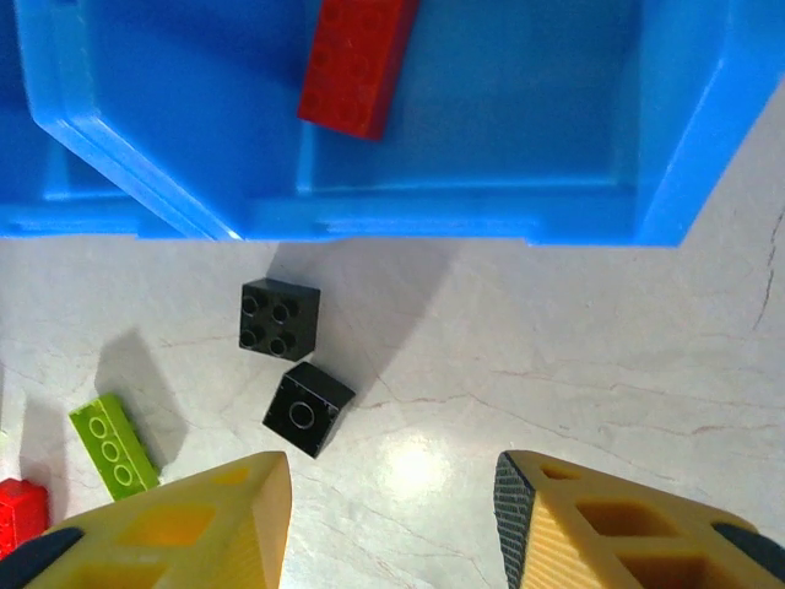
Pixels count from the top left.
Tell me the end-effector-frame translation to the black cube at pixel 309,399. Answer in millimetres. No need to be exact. left 38 millimeters; down 68 millimeters; forward 110 millimeters
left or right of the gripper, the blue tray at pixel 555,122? right
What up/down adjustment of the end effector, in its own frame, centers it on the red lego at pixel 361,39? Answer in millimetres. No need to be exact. up 79 millimeters
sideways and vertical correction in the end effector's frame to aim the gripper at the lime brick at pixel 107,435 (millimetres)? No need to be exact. left 169 millimeters; down 128 millimeters
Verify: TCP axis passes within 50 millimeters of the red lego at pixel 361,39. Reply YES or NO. NO
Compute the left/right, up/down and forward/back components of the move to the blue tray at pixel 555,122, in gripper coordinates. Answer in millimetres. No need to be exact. right 62 millimeters; up 51 millimeters; forward 127 millimeters
